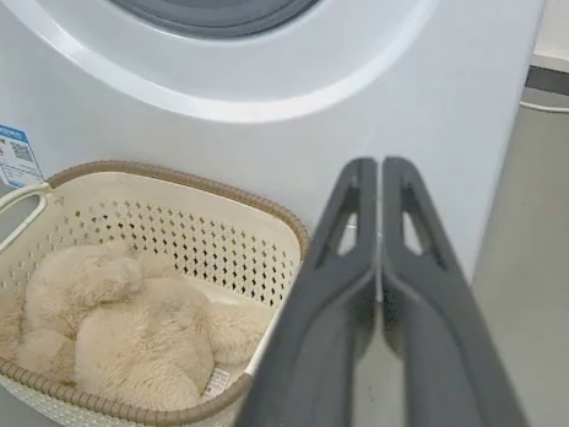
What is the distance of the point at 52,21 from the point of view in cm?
60.4

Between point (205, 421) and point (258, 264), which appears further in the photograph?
point (258, 264)

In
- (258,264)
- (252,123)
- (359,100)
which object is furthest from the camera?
(258,264)

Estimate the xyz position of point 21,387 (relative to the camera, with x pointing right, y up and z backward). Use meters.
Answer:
(-0.217, -0.142, -0.551)

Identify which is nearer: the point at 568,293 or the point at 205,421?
the point at 205,421

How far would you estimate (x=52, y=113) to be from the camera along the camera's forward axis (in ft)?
2.227

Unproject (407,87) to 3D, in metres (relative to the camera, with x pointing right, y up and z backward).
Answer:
(0.096, 0.099, -0.459)

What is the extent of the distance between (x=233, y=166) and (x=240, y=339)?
0.170 m

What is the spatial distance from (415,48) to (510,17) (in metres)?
0.075

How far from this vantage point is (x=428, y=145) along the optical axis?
0.489m

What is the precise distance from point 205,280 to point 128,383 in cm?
18.2

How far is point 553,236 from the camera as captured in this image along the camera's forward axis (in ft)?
2.524

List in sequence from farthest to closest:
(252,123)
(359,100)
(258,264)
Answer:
(258,264) → (252,123) → (359,100)

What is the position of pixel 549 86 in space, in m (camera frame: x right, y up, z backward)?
(0.452, 0.215, -0.966)

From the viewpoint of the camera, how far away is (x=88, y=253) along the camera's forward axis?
60.9 cm

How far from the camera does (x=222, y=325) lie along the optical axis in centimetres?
61.6

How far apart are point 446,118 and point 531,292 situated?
0.346m

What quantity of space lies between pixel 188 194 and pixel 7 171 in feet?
0.949

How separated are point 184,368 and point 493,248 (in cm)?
41.0

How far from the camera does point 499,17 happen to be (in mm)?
388

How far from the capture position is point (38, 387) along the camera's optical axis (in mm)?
496

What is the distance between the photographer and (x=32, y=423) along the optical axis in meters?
0.637
